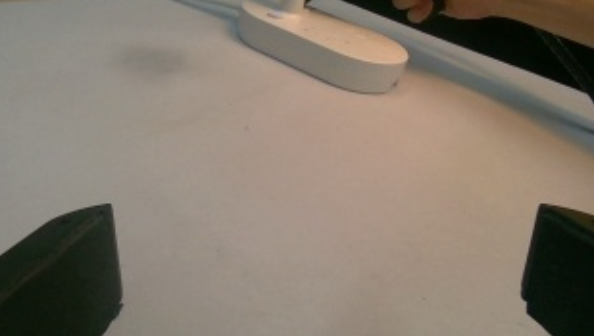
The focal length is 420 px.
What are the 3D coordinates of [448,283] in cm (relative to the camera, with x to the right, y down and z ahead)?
(7.8, 6.0, 21.5)

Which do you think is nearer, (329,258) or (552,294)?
(552,294)

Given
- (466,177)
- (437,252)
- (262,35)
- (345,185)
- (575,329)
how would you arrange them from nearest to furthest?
(575,329) → (437,252) → (345,185) → (466,177) → (262,35)

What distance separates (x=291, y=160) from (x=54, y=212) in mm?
139

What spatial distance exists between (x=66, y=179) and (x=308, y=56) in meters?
0.238

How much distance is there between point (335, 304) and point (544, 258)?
11.6 cm

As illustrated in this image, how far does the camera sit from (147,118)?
0.273 metres

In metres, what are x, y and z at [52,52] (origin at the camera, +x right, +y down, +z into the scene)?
(-0.186, -0.088, 0.314)

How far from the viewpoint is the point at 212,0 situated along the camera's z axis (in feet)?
1.618

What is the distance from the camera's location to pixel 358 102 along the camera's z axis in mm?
364

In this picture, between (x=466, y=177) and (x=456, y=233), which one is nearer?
(x=456, y=233)

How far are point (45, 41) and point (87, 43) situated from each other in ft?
0.100

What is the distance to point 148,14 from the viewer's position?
42.1cm

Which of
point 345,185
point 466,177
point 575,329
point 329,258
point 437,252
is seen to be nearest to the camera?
point 575,329

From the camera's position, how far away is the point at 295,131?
0.302m

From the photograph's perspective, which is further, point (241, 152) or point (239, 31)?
point (239, 31)

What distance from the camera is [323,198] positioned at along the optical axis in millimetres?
248

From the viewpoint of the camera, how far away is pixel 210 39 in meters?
0.403

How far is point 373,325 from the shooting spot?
7.22 inches

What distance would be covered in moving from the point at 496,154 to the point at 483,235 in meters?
0.114

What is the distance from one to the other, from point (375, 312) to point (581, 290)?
12.0 centimetres

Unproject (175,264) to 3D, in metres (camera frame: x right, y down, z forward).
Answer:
(-0.055, 0.044, 0.185)

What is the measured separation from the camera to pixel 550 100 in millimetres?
478
